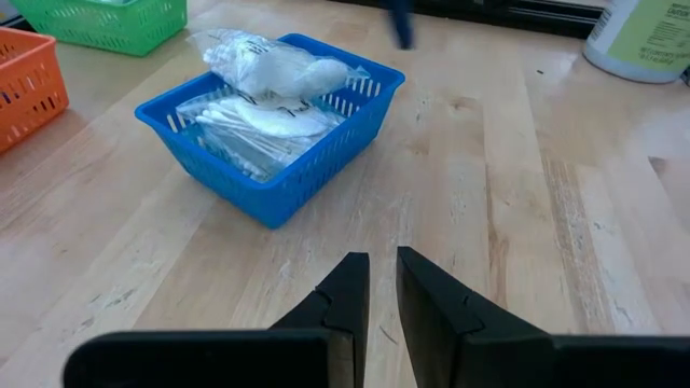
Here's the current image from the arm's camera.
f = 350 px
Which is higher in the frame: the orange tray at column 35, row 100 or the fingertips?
The orange tray at column 35, row 100.
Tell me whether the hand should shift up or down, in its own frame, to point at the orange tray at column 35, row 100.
Up.
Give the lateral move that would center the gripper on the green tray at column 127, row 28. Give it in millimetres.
Left by 226 millimeters.
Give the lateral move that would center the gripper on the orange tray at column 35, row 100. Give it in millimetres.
Left by 251 millimeters.
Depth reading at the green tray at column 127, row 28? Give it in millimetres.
About 337 millimeters.
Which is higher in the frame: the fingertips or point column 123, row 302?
The fingertips.
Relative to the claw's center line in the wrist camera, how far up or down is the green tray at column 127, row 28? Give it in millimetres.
Up by 95 millimeters.
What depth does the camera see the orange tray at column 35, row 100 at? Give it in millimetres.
About 265 millimeters.
